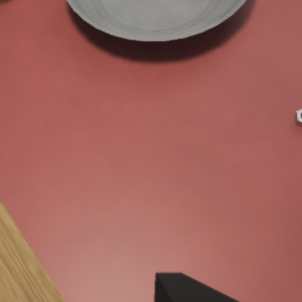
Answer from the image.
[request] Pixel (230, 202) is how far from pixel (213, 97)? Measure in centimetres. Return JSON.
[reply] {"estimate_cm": 8.6}
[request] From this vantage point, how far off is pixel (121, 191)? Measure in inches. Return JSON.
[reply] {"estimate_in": 13.9}
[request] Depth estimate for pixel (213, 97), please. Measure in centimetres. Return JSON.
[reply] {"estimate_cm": 39.0}
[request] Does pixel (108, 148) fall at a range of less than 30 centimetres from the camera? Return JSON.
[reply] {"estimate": false}
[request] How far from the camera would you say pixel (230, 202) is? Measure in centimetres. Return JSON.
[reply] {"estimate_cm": 35.1}
